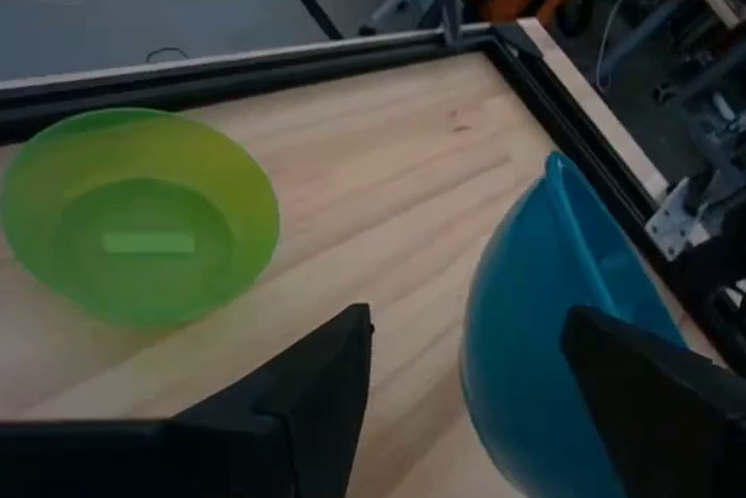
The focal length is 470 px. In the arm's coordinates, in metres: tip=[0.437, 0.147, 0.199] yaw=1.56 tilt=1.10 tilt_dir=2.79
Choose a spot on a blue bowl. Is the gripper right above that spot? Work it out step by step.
Blue bowl: pixel (543, 346)
Going straight down, the gripper lands at: (256, 471)
Gap right in the picture ≈ 0.024 m
Gap up in the picture ≈ 0.003 m
Picture right, in the arm's axes = (cos(yaw), sin(yaw)) = (cos(1.56), sin(1.56)) = (0.011, 1.000)
Picture up, in the arm's axes = (-sin(yaw), cos(yaw)) = (-1.000, 0.011)
Move = gap right × picture right + gap up × picture up = 0.024 × (0.011, 1.000) + 0.003 × (-1.000, 0.011) = (-0.003, 0.024) m
Target = tip + move = (0.437, 0.147) + (-0.003, 0.024) = (0.434, 0.171) m
Length of the move = √((-0.003)² + 0.024²) = 0.024 m
Lined up (within 0.02 m)? 0.024 ≥ 0.02, so no
